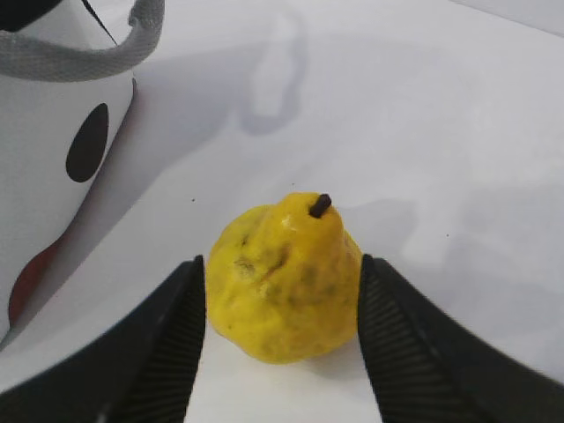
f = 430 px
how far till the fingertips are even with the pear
approximately 0.028 metres
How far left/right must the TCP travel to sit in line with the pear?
0.002 metres right
